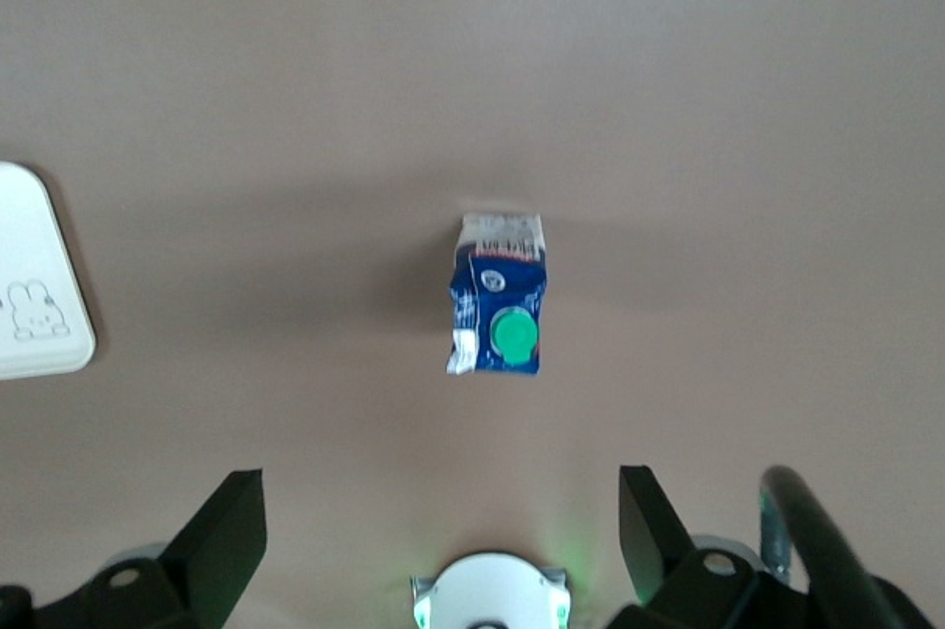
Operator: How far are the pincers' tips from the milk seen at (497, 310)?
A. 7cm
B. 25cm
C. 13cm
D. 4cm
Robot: B.
